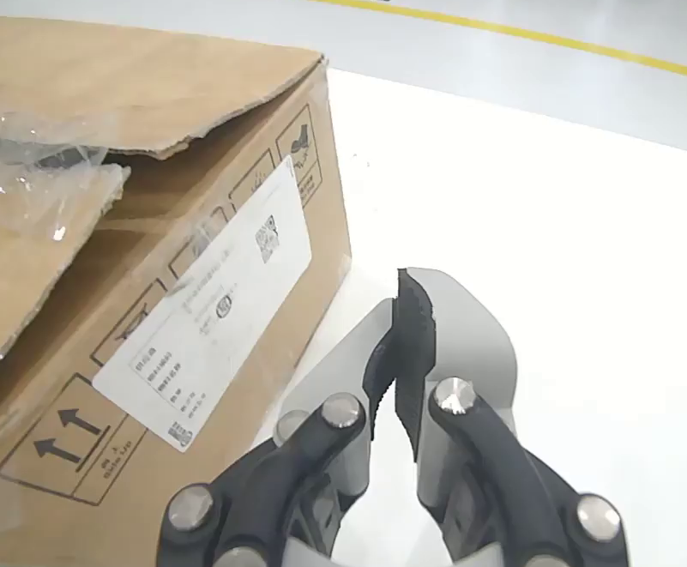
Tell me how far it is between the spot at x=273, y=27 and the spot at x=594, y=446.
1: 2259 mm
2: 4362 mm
1: 2259 mm
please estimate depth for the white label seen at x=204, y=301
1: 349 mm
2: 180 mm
2: 180 mm
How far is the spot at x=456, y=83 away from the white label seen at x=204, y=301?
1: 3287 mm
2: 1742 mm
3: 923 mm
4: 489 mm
2: 1742 mm
